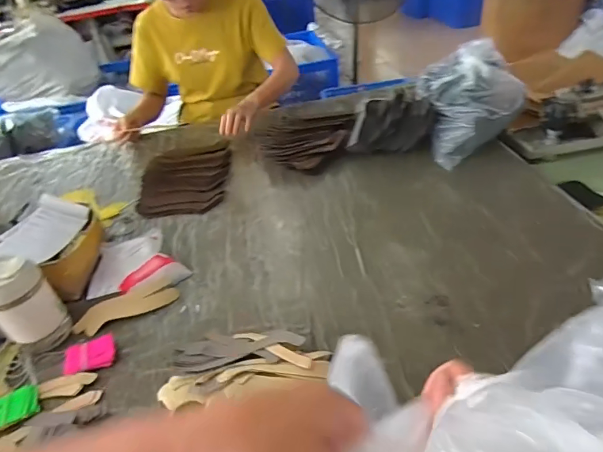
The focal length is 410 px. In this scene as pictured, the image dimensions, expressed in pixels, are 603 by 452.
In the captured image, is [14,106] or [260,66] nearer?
[260,66]

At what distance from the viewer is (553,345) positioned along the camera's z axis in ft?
0.881

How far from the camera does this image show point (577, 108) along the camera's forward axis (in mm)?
937

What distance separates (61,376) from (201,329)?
20.6 cm

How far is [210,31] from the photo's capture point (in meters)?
1.200

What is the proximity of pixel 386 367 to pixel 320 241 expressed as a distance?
0.284m

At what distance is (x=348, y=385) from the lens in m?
0.387

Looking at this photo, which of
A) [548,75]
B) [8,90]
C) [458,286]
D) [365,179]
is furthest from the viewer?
[8,90]

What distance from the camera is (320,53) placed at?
246.8cm

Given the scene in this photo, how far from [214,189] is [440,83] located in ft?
1.864

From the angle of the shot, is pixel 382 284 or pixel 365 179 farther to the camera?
pixel 365 179

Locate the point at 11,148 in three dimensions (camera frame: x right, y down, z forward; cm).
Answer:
(-107.2, -28.6, 153.5)

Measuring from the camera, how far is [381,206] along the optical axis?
2.740 ft

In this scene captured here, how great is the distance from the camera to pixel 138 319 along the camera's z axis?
0.695 m

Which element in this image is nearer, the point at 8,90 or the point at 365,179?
the point at 365,179

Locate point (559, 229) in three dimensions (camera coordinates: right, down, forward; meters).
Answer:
(0.427, 0.005, 0.686)

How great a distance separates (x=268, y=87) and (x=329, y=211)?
509 mm

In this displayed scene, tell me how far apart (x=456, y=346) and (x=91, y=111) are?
5.198ft

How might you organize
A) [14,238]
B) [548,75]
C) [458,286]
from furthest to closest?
1. [548,75]
2. [14,238]
3. [458,286]

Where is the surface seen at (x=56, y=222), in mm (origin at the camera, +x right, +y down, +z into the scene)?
(-457, -6, 772)

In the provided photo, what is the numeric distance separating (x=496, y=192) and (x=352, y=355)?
21.10 inches

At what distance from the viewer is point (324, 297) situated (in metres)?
0.680

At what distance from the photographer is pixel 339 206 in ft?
2.807
